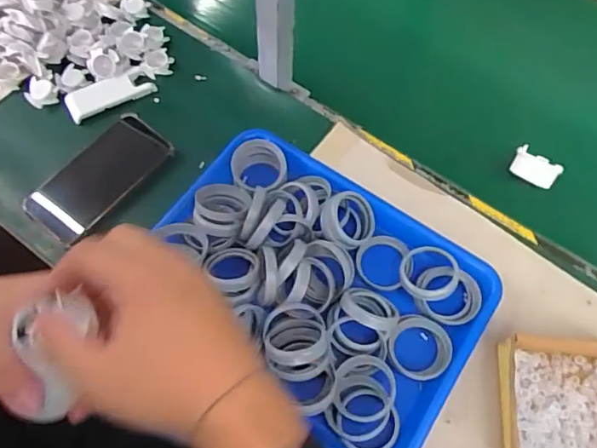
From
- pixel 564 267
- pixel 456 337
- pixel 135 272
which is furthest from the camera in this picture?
pixel 564 267

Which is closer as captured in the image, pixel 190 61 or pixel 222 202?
pixel 222 202

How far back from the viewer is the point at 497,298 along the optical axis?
538mm

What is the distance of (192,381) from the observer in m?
0.288

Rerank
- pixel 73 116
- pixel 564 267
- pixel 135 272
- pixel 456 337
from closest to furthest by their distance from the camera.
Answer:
pixel 135 272
pixel 456 337
pixel 564 267
pixel 73 116

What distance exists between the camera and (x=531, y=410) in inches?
19.68

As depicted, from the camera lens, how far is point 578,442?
48.9 centimetres

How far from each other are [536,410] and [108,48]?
0.640 meters

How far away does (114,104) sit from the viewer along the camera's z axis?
663 mm

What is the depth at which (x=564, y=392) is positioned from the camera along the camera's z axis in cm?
50.9

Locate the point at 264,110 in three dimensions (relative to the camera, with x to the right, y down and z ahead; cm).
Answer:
(-4.3, -14.4, 66.7)

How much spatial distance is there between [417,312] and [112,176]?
1.256 ft

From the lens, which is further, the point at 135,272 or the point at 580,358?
the point at 580,358

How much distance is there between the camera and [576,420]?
0.498 meters

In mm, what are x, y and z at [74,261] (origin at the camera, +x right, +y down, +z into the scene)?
(-132, 22, 311)

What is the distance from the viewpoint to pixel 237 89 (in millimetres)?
682

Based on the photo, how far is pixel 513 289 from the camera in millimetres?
555

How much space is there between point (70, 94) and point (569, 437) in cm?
67.5

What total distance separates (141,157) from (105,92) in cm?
11.0

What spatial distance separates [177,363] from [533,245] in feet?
1.458

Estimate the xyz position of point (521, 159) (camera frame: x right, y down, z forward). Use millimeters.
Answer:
(256, -74, 602)

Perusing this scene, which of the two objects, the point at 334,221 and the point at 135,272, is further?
the point at 334,221

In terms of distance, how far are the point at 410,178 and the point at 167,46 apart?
36.3 cm
